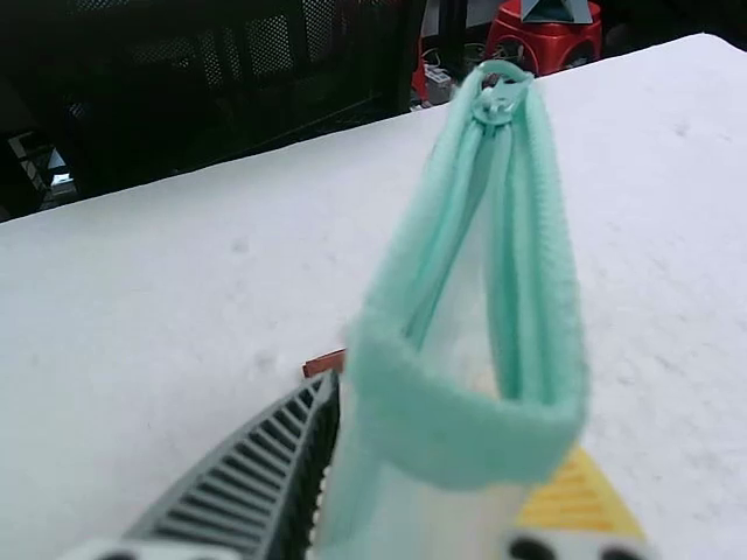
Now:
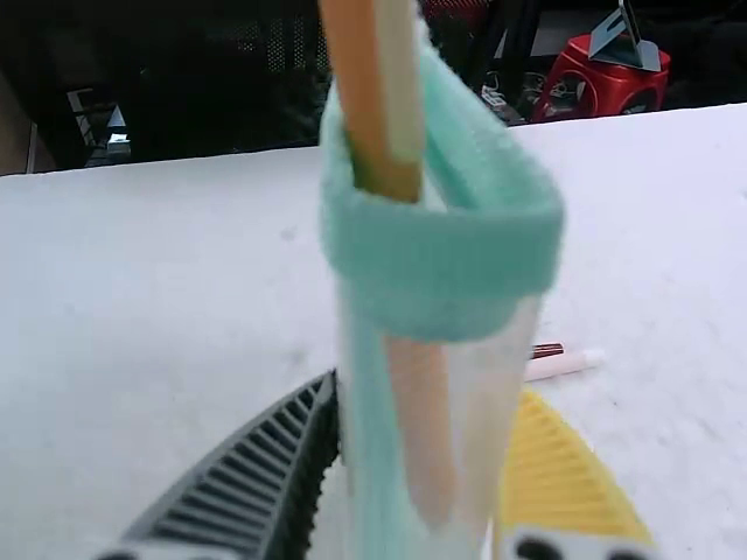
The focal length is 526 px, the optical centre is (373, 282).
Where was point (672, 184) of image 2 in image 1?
[607, 134]
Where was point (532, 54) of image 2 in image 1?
[468, 25]
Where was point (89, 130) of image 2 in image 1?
[36, 173]
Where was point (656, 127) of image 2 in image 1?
[585, 81]
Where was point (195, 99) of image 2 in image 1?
[130, 127]
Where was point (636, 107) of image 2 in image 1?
[578, 60]
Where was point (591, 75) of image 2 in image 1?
[526, 37]
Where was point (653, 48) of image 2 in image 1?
[581, 1]
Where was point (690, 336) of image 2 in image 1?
[639, 278]
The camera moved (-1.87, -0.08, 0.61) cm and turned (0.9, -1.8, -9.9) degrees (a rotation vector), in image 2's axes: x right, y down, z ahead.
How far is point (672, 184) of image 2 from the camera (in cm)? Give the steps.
Match in image 1: (607, 134)
Lens distortion: small
Corrected for the turn = (607, 134) rotated by (-0.9, 1.8, 9.9) degrees = (648, 185)
Disparity in x = 648 - 672 = -24 px
Pixels from centre = 648 - 373 = 275 px
Depth = (focal length * move right - pixels from centre * move ahead) / disparity = (526 * (-1.87) - 275 * 0.61) / (-24) = (-983.62 - 167.75) / (-24) = -1151.37 / (-24) = 48.0 cm
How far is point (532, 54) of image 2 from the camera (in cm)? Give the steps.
Match in image 1: (468, 25)
Lens distortion: small
Corrected for the turn = (468, 25) rotated by (-0.9, 1.8, 9.9) degrees = (527, 55)
Disparity in x = 527 - 532 = -5 px, too small to triangulate
Depth ≈ 195.4 cm
